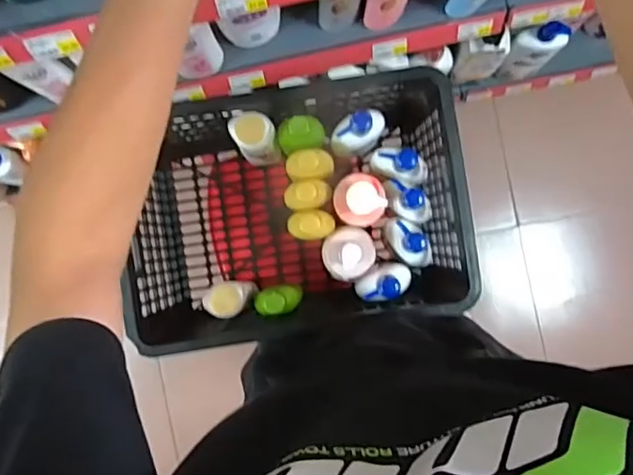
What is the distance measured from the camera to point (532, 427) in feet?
0.948

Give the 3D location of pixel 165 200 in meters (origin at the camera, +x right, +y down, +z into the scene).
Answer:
(-0.276, -0.068, 1.024)

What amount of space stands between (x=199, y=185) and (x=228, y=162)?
6.8cm

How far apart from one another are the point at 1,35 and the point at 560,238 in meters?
1.323

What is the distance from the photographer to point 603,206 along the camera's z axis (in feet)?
4.485

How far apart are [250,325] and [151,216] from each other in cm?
25.1

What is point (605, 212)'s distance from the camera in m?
1.369

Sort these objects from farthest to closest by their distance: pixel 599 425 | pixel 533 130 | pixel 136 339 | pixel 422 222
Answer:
1. pixel 533 130
2. pixel 422 222
3. pixel 136 339
4. pixel 599 425

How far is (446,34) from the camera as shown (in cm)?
99.0

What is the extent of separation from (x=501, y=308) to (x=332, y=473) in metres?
1.307

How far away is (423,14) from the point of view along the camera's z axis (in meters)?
0.964

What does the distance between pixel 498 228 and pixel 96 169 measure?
1313 millimetres

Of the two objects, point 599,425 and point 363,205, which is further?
point 363,205

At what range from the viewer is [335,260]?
2.730 feet

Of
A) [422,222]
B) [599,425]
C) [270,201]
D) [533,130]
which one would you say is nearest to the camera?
[599,425]

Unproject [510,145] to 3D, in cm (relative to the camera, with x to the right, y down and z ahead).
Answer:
(51.5, -24.6, 148.7)

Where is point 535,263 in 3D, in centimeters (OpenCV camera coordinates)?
(60.0, 7.1, 153.1)

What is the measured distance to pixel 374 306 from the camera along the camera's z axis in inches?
32.61

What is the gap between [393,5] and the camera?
2.915 ft

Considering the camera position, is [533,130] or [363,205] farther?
[533,130]

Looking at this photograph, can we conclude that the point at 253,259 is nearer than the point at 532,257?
Yes

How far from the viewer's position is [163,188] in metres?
1.024

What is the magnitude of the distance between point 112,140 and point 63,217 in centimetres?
5.2
